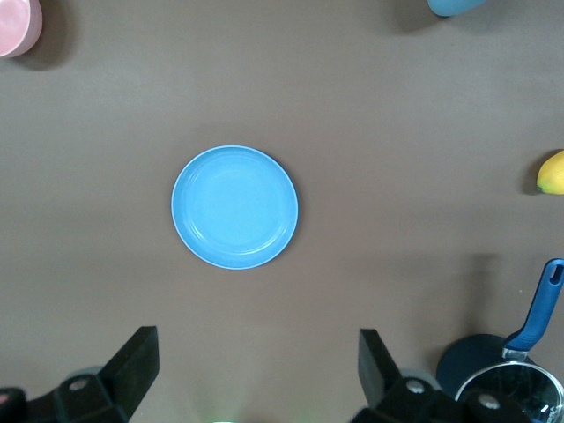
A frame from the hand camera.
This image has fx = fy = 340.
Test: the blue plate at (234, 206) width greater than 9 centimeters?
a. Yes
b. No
a
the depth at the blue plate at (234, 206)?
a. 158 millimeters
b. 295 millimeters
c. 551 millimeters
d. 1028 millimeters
c
